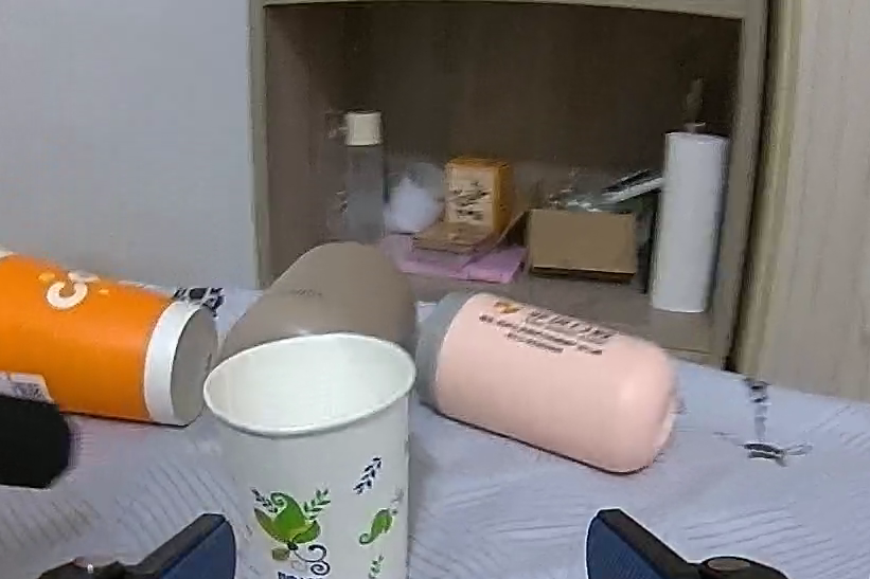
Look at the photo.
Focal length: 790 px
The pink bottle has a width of 2.4 in.
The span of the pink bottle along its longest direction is 4.9 in.
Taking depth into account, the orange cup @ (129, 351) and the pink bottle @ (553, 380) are 7.7 in apart.
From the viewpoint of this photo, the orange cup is 14.0 in away.
